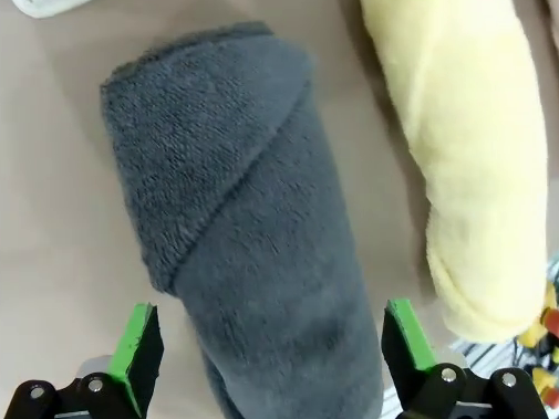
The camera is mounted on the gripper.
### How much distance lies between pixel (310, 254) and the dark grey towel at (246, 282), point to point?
1.0 in

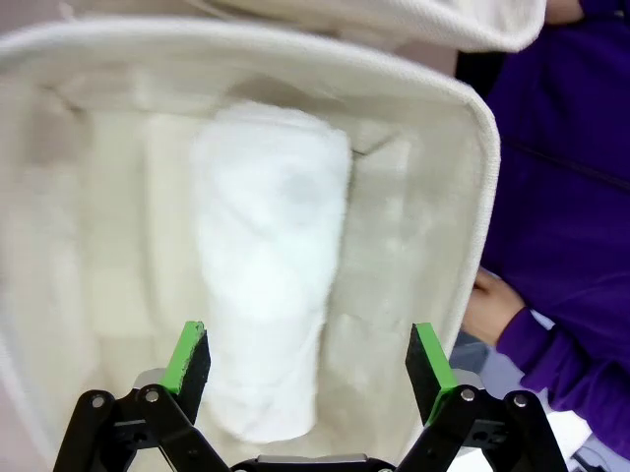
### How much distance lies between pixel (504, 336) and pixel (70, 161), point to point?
17.4 in

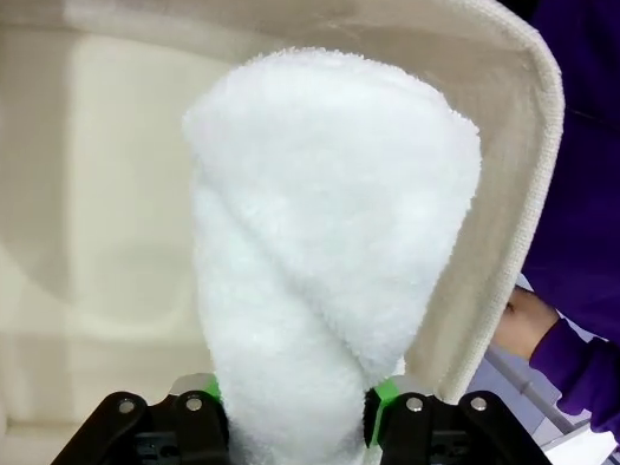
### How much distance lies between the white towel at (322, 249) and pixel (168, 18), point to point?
4.8 in

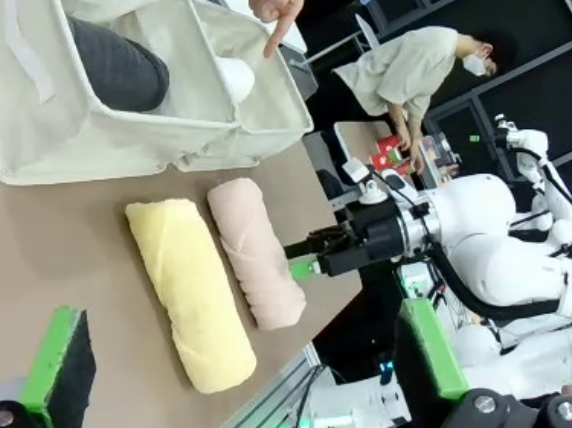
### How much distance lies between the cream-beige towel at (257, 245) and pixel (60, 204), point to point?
11.8 in

